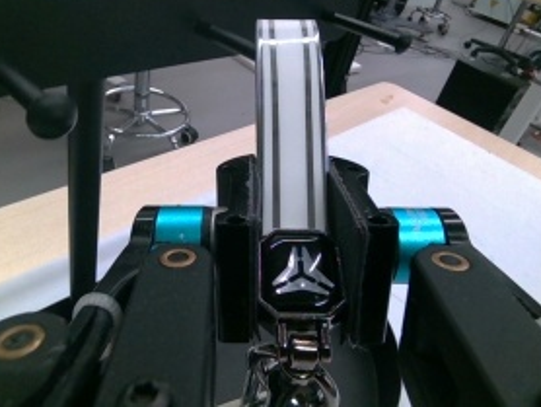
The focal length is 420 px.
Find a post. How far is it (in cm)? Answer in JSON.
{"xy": [86, 182], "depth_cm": 15.5}
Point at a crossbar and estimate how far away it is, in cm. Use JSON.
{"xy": [76, 22], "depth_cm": 10.9}
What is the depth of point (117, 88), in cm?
156.0
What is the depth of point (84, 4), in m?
0.11
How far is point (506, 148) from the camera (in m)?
0.60
